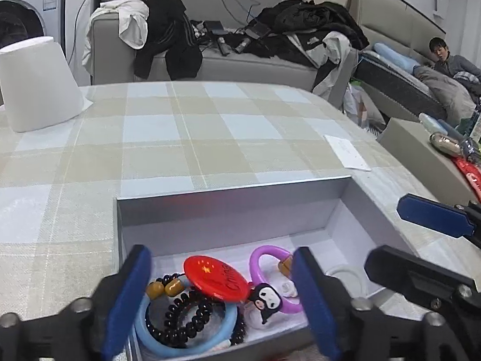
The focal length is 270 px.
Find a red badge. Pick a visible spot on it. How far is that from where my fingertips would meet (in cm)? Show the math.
Where the fingertips would meet: at (218, 256), depth ≈ 13.1 cm
Red badge: at (215, 279), depth ≈ 14.9 cm
Forward = object depth - fingertip depth = 14.9 - 13.1 = 1.8 cm
Right of the fingertips ≈ -0.2 cm
Down from the fingertips ≈ 1.9 cm
Distance = √(forward² + right² + down²) = √(1.8² + (-0.2)² + 1.9²) = 2.6 cm
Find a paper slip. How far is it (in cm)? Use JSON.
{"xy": [341, 147], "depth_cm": 38.5}
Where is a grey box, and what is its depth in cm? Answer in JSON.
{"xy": [329, 216], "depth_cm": 22.9}
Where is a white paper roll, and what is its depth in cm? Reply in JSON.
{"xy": [40, 91], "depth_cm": 28.7}
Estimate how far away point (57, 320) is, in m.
0.061
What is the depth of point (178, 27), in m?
1.096
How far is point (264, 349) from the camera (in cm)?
11.1
